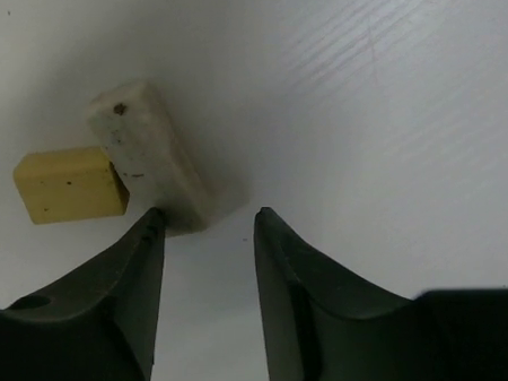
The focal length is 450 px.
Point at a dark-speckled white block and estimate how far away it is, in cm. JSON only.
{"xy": [150, 155], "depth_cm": 13.1}
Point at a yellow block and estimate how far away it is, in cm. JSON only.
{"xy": [69, 184], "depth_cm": 13.7}
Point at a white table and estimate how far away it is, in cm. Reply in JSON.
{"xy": [390, 43], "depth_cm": 12.7}
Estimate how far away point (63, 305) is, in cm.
6.9
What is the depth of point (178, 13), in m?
0.122
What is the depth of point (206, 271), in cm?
17.3
